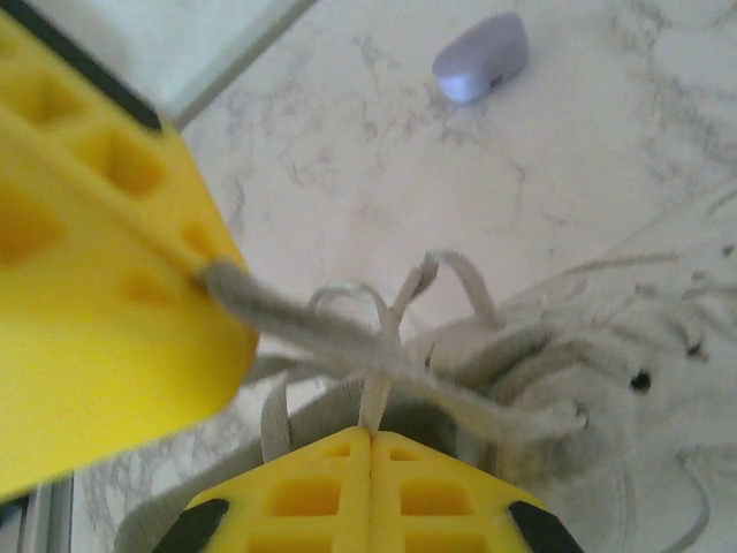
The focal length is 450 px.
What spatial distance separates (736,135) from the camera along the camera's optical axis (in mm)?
192

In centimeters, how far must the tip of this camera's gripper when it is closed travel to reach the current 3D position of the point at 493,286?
14.2

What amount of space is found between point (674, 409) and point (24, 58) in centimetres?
11.7

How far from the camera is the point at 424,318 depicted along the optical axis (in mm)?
229

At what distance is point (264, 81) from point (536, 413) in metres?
0.49

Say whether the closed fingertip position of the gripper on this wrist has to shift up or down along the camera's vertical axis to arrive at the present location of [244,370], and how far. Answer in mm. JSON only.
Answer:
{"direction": "up", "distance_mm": 24}

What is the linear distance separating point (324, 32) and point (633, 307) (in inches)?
18.62

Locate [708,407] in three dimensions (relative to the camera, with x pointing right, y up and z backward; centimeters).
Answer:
(6.3, -2.4, -8.3)

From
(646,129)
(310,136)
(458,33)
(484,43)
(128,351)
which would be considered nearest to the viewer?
(128,351)

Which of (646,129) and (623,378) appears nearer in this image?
(623,378)

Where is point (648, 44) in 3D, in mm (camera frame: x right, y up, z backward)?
(150, 126, -240)

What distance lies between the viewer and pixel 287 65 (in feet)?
1.56

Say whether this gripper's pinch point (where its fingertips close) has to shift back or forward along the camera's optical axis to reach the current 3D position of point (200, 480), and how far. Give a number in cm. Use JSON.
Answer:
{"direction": "forward", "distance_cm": 2.6}

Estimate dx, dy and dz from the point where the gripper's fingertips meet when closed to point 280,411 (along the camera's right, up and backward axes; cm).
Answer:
(-2.6, -0.1, -3.5)

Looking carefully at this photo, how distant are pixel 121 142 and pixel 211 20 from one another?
0.60m

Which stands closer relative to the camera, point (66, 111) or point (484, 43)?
point (66, 111)

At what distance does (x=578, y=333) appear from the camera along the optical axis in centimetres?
8.4

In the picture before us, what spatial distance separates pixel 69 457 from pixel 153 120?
0.05 metres

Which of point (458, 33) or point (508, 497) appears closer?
point (508, 497)

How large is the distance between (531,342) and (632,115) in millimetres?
194

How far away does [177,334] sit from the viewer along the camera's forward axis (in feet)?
0.17

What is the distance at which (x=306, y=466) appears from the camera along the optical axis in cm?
7.5

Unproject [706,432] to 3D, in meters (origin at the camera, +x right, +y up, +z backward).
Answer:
(0.063, -0.028, -0.083)

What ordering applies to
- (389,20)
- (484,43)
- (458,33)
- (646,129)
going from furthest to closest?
1. (389,20)
2. (458,33)
3. (484,43)
4. (646,129)

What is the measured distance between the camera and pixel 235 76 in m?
0.56

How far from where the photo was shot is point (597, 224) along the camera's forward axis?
0.672 ft

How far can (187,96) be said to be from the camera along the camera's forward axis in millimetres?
592
